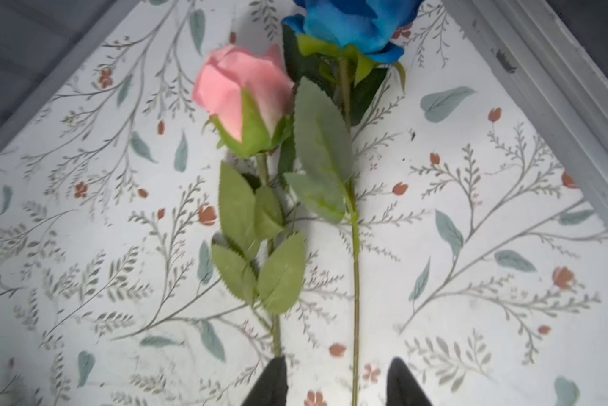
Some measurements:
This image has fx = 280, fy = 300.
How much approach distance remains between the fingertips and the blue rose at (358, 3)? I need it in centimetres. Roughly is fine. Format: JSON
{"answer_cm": 10}
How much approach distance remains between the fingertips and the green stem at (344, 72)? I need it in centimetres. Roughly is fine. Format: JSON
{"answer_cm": 11}
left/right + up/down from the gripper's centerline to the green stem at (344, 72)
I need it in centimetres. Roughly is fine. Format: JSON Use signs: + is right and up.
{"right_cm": 0, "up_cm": 8}
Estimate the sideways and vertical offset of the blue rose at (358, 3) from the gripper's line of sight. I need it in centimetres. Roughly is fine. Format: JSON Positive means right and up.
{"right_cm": 1, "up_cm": 11}
